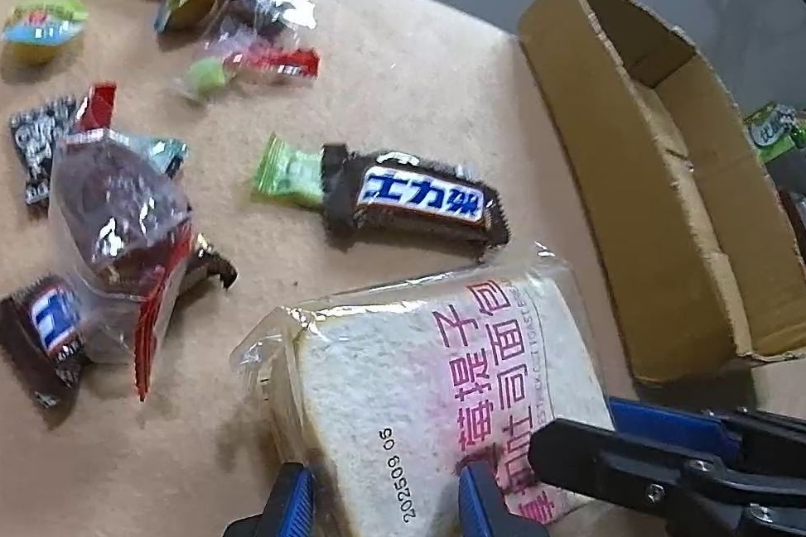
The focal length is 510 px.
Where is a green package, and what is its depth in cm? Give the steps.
Pixel: (287, 170)
Endpoints: (259, 163), (321, 178)
Size in pixels = sqrt((321 - 259)^2 + (178 - 163)^2) = 64 px
True size: about 2.4 cm
Distance from the camera = focal length * true size / size in pixels = 510 * 2.4 / 64 = 19.1 cm
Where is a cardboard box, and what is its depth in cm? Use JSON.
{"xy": [692, 234], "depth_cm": 18.9}
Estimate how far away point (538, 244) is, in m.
0.234
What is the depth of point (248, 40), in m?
0.179
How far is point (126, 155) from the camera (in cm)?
11.9
